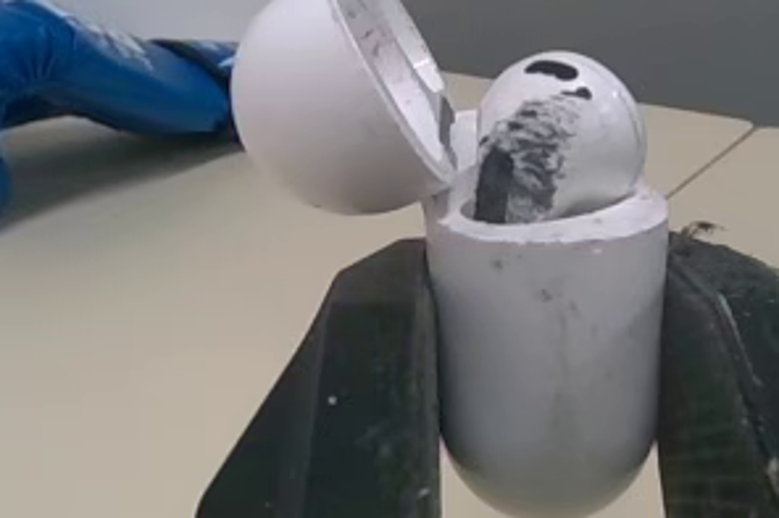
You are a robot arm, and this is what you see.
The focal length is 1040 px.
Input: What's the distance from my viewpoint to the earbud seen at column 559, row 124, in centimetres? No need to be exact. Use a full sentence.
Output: Measured from the camera, the earbud seen at column 559, row 124 is 8 cm away.
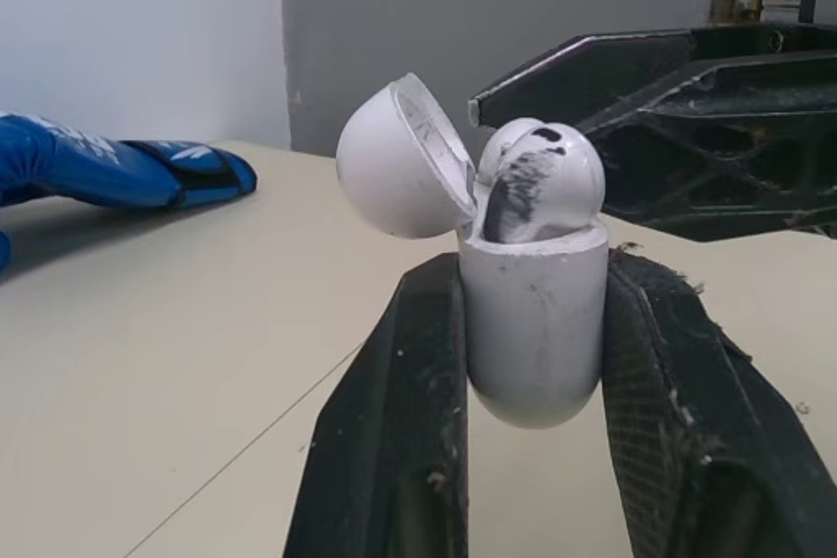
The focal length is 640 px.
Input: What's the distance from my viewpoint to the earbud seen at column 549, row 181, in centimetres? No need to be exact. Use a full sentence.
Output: Measured from the camera, the earbud seen at column 549, row 181 is 8 cm away.
